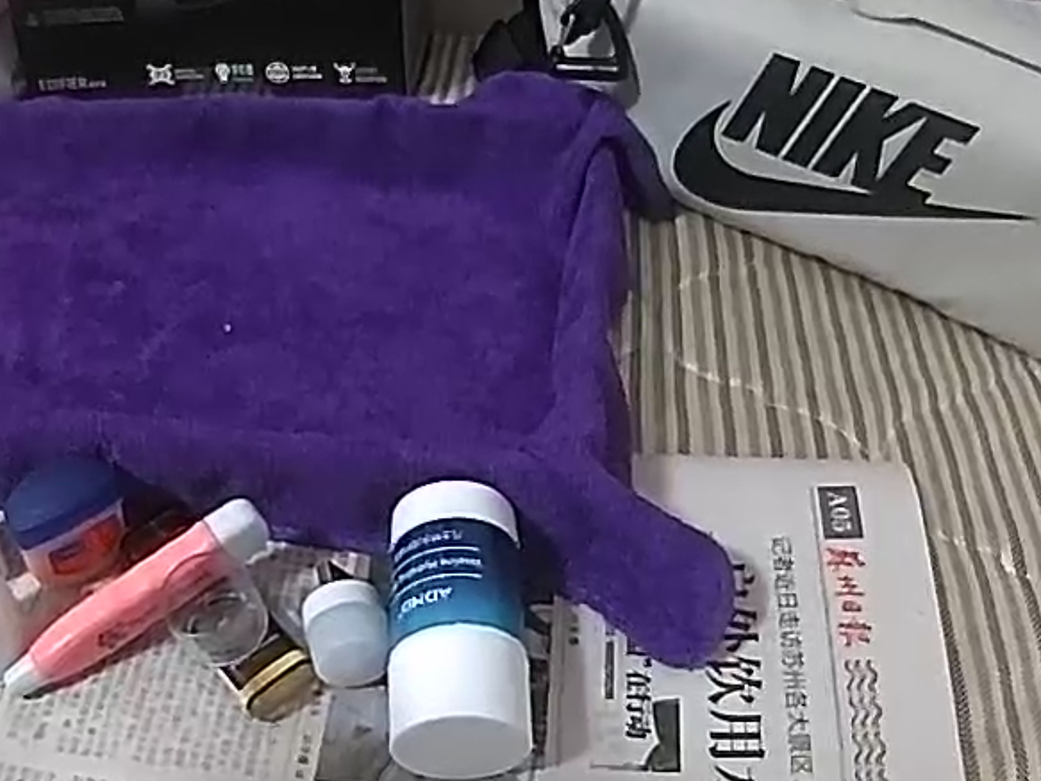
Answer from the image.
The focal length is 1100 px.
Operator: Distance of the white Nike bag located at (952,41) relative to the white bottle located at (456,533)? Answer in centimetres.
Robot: 25.1
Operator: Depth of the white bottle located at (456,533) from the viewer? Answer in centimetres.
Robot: 29.3
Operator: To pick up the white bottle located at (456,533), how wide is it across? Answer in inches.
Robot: 1.3
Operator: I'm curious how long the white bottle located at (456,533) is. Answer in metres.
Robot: 0.081
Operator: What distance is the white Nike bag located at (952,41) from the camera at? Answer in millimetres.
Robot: 345
